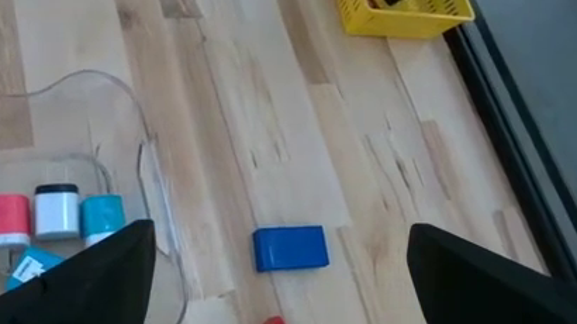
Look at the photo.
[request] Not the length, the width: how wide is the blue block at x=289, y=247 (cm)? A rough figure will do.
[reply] 3 cm
